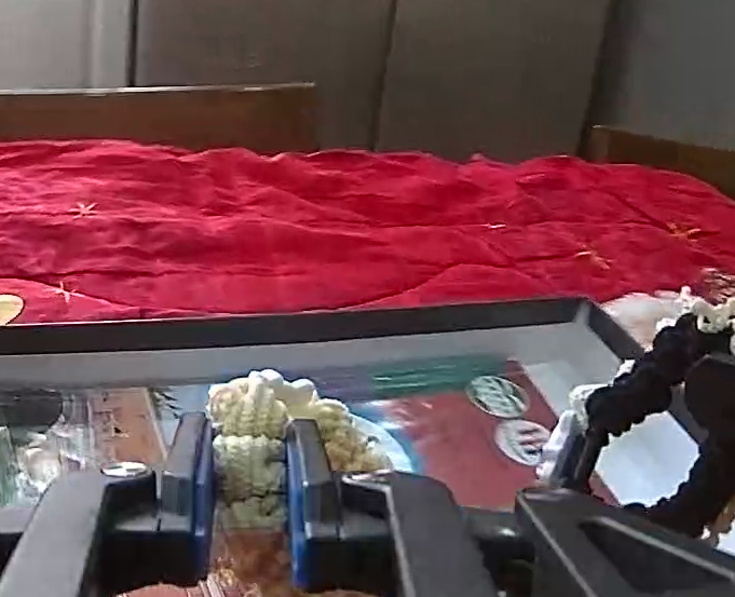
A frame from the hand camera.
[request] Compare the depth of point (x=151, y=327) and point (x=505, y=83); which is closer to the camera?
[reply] Point (x=151, y=327).
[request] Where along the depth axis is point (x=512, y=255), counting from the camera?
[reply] Approx. 536 millimeters.
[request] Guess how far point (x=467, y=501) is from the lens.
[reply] Approx. 322 millimeters.
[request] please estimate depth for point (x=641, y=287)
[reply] Approx. 519 millimeters.
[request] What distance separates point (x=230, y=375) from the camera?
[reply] Approx. 355 millimeters.
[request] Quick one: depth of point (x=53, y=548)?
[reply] Approx. 78 millimeters.
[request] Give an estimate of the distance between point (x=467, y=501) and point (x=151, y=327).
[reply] Approx. 152 millimeters.
